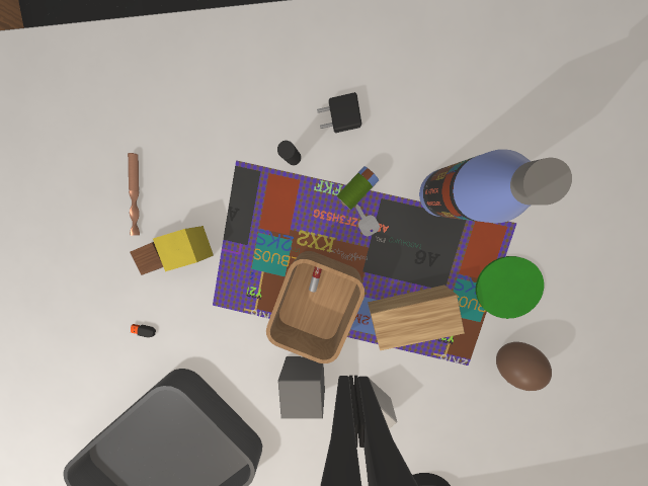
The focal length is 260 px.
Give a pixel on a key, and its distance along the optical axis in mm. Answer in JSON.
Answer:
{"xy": [368, 223], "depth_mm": 342}

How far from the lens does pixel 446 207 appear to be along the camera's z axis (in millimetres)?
265

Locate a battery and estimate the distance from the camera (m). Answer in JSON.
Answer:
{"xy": [315, 279], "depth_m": 0.346}

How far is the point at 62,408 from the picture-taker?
0.41 metres

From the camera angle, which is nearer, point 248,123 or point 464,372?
point 248,123

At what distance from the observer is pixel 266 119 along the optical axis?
0.33 m

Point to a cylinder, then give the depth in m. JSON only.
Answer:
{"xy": [289, 152], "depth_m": 0.289}

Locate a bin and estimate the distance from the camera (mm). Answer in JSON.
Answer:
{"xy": [317, 310], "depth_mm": 363}

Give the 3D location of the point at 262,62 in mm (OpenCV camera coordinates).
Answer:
(-76, -225, 323)

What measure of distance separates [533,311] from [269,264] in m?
0.36

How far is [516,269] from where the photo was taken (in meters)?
0.34

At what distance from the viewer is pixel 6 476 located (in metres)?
0.44

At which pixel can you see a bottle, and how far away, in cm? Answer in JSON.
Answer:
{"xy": [494, 186], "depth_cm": 19.5}

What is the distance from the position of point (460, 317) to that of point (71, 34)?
1.980ft

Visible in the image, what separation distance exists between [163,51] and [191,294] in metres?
0.32

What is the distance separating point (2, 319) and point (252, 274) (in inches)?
15.68

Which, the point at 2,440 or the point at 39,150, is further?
the point at 2,440

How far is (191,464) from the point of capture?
1.354 feet

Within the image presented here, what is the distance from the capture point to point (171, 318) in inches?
15.00

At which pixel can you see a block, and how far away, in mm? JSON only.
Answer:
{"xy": [416, 317], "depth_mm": 320}

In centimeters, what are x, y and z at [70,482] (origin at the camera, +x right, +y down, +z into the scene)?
(-37.9, 35.8, 38.9)

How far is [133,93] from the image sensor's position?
1.107ft

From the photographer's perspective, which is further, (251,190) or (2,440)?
(2,440)
